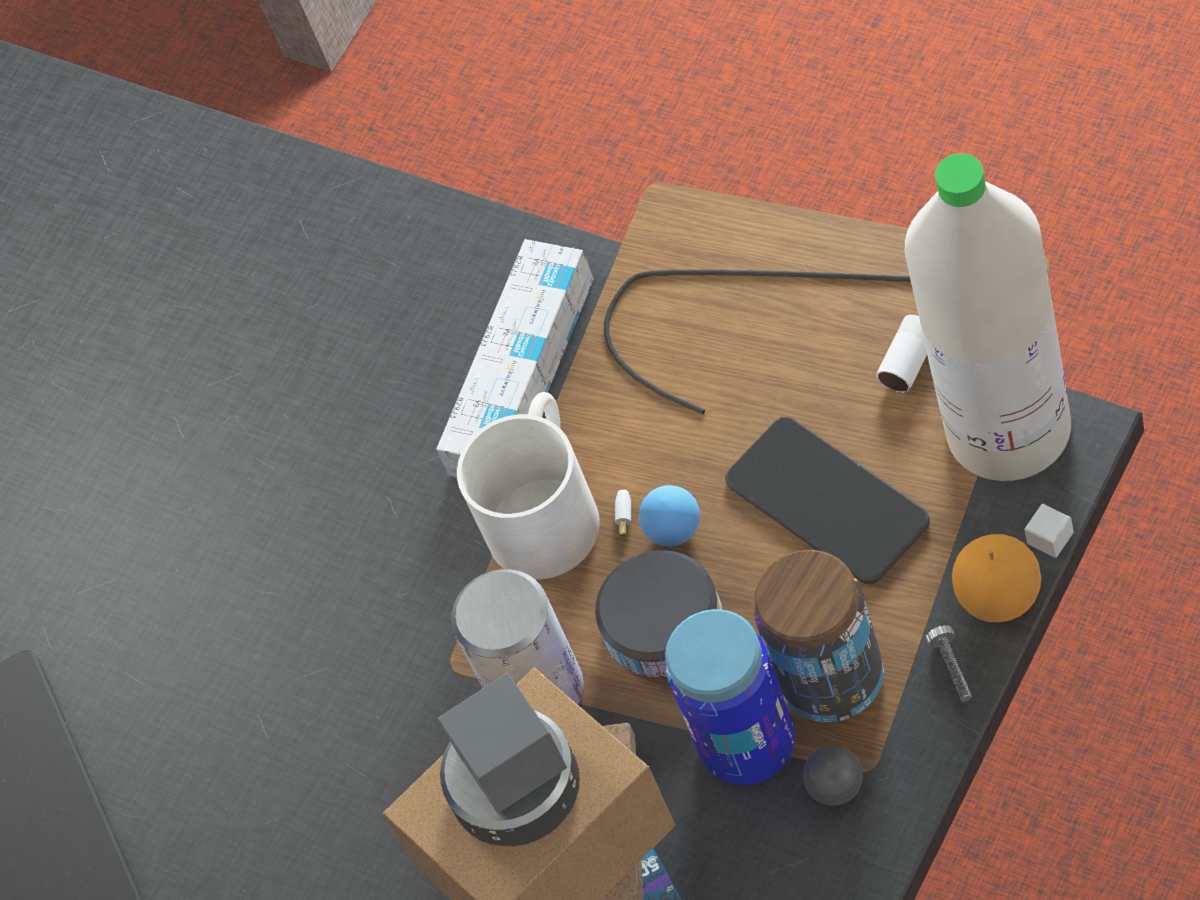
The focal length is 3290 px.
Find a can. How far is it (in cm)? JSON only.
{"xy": [650, 607], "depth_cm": 225.7}
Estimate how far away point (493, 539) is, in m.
2.295
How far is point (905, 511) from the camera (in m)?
2.285
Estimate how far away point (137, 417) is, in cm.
247.1
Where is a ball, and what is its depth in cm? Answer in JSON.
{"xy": [669, 515], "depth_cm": 228.6}
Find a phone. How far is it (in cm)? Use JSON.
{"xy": [827, 499], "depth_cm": 230.3}
